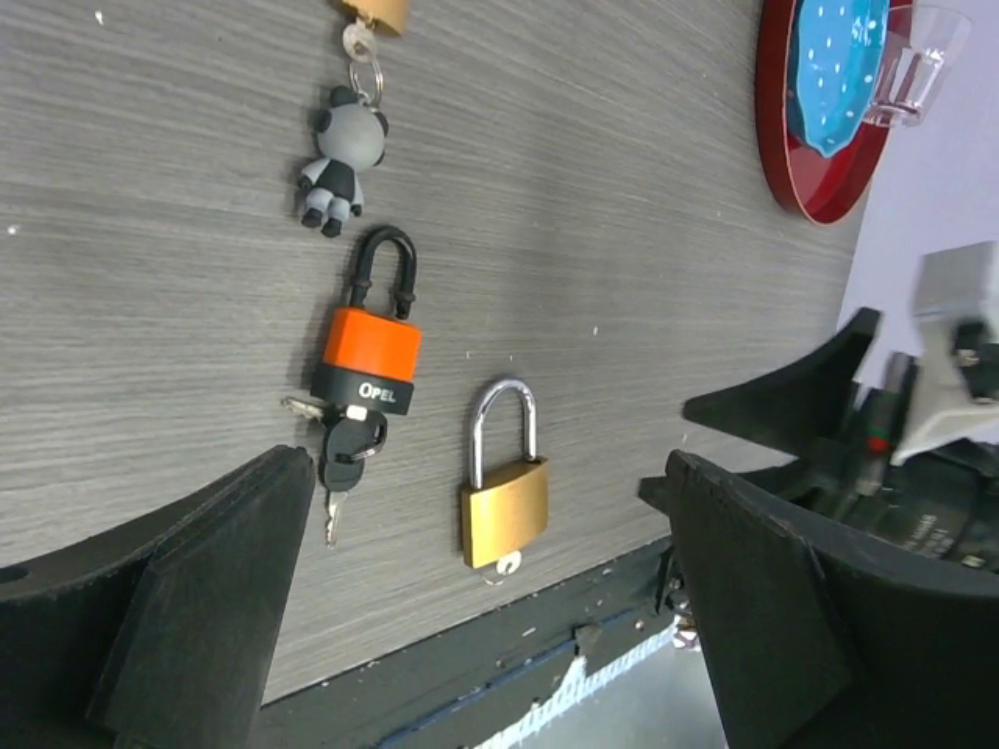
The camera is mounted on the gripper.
<question>Were the photo printed and hung upside down on a wall, which of the panda keychain or the brass padlock @ (504, 503) would be seen nearer the ceiling?
(A) the panda keychain
(B) the brass padlock</question>
<answer>B</answer>
<question>Would an arrow drawn from the gripper pointing toward the panda keychain aim to the right or left?
(A) left
(B) right</question>
<answer>A</answer>
<question>If the image were rotated by 180 degrees, would the panda keychain lie to the left or right of the brass padlock @ (504, 503)?
(A) right
(B) left</question>
<answer>A</answer>
<question>To grab the orange padlock @ (366, 370), should the gripper head right or left in the camera's view?
(A) right
(B) left</question>
<answer>B</answer>
